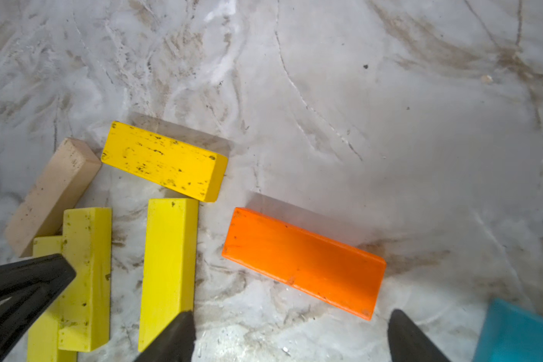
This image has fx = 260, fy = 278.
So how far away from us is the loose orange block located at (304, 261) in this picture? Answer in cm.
14.1 centimeters.
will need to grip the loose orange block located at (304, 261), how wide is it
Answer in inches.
1.2 inches.
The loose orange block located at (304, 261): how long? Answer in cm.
8.8 centimeters.
